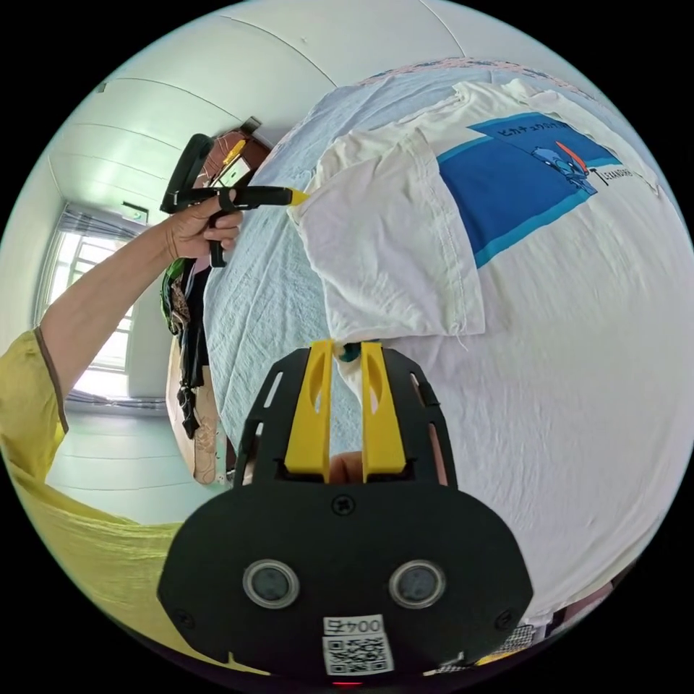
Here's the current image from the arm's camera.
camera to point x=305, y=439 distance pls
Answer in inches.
Around 2.6 in
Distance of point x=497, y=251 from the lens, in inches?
Around 4.6 in
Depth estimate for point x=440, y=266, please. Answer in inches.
Around 5.6 in
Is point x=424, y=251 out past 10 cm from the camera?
Yes
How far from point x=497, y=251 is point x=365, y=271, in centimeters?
Around 11.2 cm
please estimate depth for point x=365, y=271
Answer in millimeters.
Around 172 mm
